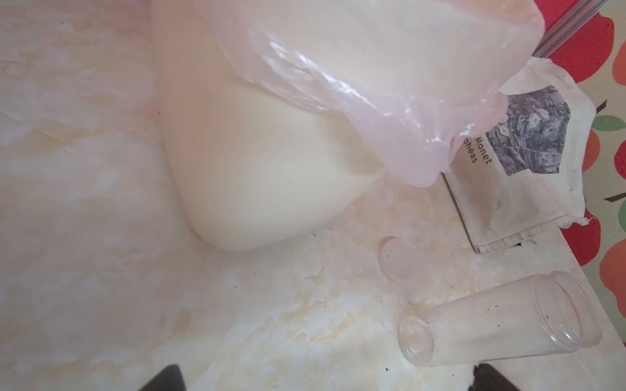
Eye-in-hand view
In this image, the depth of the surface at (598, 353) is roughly 460mm.
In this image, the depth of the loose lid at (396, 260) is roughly 386mm.
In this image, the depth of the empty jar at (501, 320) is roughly 230mm.
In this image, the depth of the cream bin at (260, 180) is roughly 184mm.
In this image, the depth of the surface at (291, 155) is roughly 166mm.
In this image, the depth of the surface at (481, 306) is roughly 251mm.
